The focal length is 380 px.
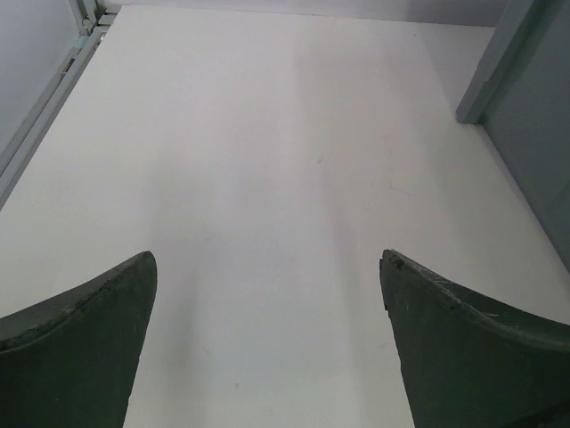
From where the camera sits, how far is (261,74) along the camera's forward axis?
392 mm

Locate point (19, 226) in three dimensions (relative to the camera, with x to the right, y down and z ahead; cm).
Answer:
(-19.0, 0.9, 26.4)

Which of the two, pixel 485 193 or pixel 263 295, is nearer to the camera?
pixel 263 295

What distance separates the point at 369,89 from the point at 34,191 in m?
0.314

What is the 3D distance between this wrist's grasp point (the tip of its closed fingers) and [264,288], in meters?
0.105

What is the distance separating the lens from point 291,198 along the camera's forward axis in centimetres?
29.6

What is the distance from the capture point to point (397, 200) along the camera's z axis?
30.2 cm

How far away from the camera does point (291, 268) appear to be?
25.9 cm

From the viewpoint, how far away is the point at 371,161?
32.6 centimetres

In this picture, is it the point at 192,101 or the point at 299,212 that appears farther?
the point at 192,101

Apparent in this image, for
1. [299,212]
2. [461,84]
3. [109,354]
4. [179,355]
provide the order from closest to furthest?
1. [109,354]
2. [179,355]
3. [299,212]
4. [461,84]

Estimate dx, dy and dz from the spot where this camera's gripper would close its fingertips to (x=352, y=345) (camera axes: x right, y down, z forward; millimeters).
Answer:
(47, 61, 82)

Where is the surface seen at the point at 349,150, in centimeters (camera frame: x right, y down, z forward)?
(5.5, -5.5, 33.2)

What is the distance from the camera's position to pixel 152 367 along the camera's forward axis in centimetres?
21.4

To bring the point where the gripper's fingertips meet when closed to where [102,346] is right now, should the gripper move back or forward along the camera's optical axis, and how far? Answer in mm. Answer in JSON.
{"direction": "back", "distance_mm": 50}

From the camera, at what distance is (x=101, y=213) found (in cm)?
27.6

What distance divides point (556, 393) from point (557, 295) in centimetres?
24.6

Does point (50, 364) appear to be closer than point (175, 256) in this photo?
Yes

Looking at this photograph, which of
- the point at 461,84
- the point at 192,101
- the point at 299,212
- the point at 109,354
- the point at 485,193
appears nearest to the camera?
the point at 109,354

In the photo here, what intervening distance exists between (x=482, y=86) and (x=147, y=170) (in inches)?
11.57

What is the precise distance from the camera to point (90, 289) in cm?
10.0

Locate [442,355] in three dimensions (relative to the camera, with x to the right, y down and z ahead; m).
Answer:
(0.040, 0.036, 0.098)

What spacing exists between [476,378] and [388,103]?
331 mm

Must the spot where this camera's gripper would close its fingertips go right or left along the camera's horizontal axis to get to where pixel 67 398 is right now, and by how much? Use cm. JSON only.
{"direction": "left", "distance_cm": 4.1}

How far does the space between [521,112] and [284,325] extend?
0.828 ft

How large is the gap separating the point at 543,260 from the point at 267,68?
0.301m

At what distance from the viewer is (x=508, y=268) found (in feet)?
0.888
